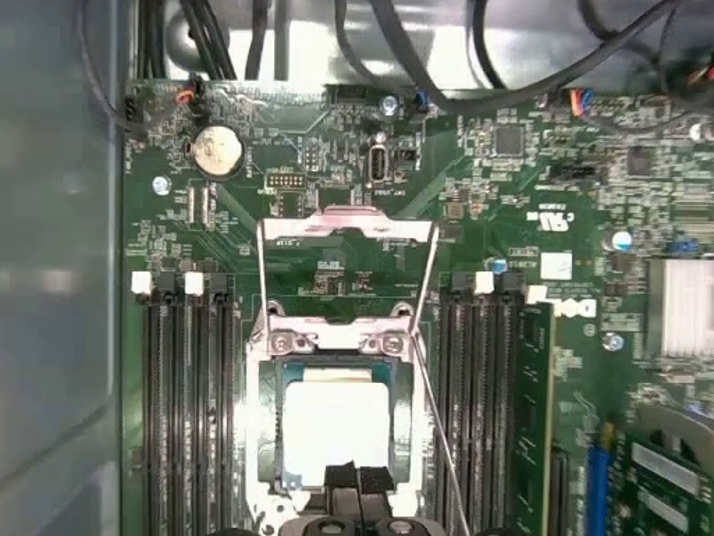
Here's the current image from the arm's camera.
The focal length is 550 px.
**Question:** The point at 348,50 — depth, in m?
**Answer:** 0.249

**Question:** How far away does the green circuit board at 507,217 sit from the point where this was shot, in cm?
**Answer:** 24.3

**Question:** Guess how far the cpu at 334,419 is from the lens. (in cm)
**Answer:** 22.8

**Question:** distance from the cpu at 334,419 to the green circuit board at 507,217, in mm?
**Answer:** 114

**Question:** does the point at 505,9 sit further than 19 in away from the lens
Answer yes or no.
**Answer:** no

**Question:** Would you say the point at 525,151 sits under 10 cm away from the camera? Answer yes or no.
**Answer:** no

